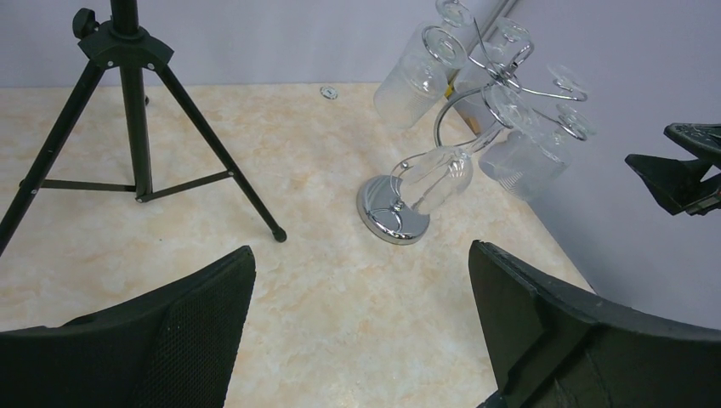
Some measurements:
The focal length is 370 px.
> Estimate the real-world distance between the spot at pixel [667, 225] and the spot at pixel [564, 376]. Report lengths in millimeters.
Looks like 872 millimeters.
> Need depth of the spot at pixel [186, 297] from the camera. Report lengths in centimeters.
Roughly 9.2 centimeters.
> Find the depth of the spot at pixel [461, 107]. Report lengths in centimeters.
107.2 centimeters.
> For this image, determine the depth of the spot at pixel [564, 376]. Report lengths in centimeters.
About 7.9 centimeters from the camera.
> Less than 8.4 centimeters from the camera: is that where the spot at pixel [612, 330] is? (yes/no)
yes
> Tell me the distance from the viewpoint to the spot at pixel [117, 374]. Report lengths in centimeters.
The spot at pixel [117, 374] sits about 6.6 centimeters away.
